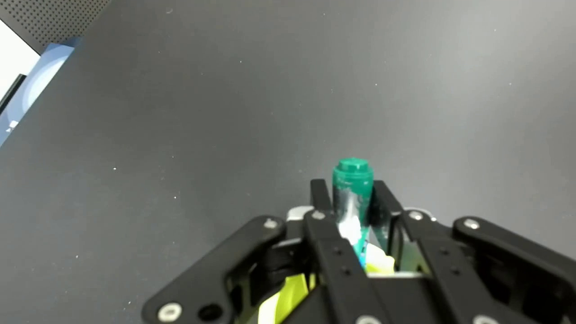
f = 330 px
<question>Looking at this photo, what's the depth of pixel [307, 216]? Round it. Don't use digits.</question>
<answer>twelve centimetres</answer>
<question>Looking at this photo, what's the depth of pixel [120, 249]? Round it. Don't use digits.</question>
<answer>twenty-nine centimetres</answer>
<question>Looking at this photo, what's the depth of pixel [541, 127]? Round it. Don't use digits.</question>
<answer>thirty-one centimetres</answer>
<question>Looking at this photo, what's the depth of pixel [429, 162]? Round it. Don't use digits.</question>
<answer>thirty centimetres</answer>
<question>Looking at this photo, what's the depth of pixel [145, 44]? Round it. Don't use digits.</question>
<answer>thirty-nine centimetres</answer>
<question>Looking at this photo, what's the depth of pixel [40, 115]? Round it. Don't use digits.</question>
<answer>thirty-six centimetres</answer>
